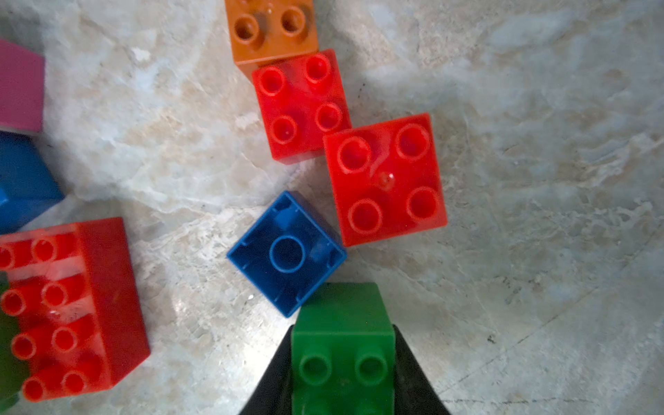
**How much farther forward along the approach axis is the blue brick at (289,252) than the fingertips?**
0.9 centimetres

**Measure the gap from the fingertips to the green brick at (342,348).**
2.8 centimetres

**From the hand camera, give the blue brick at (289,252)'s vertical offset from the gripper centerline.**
up 3.3 centimetres

